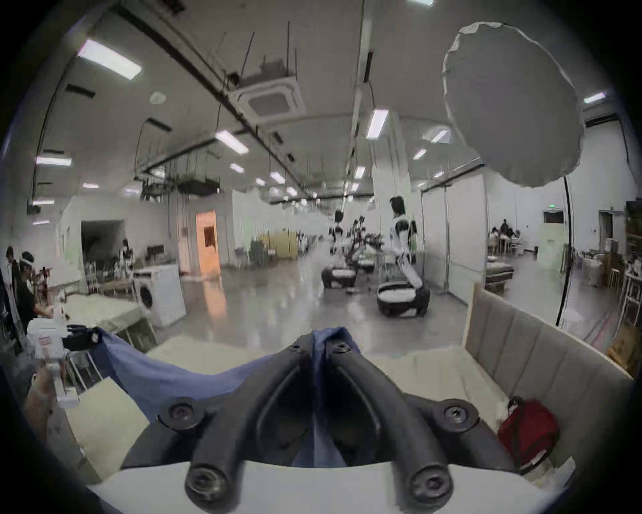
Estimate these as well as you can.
i need the depth for the point at (x=298, y=219)
(A) 8.03 m
(B) 16.56 m
-> A
The point at (x=412, y=138) — depth?
(A) 11.94 m
(B) 6.09 m
(C) 23.44 m
-> B
So how far away from us is the point at (x=414, y=310) in this picture?
(A) 2.19 m
(B) 1.41 m
-> A
The point at (x=310, y=276) is less than 3 m from camera, true?
(A) Yes
(B) No
-> B
Can you tell if the point at (x=179, y=244) is more than 3 m away from the camera?
(A) Yes
(B) No
-> A
Estimate depth: the point at (x=231, y=313).
(A) 1.40 m
(B) 2.84 m
-> B
Next, the distance between the point at (x=298, y=219) and the point at (x=231, y=313).
(A) 9.16 m
(B) 5.80 m
-> B
Let me know the depth of the point at (x=245, y=295).
(A) 2.67 m
(B) 1.90 m
(C) 3.75 m
-> C
